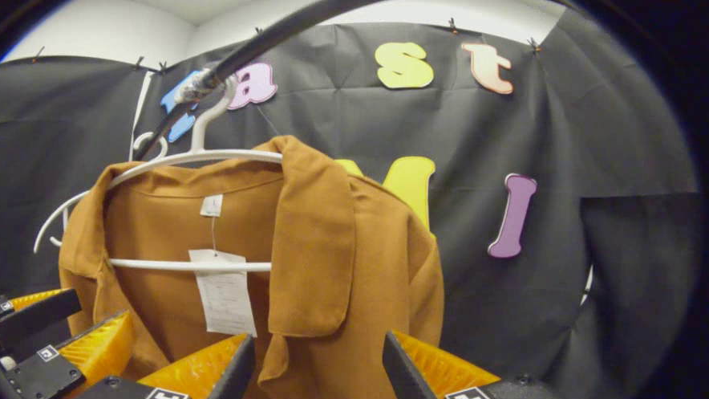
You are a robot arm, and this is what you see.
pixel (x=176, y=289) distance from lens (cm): 17.6
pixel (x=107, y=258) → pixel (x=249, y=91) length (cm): 89.1
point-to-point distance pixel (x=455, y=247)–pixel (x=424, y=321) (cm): 58.7
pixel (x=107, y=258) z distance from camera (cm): 13.5
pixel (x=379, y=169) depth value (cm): 76.2
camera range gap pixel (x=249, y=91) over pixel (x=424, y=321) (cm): 65.6
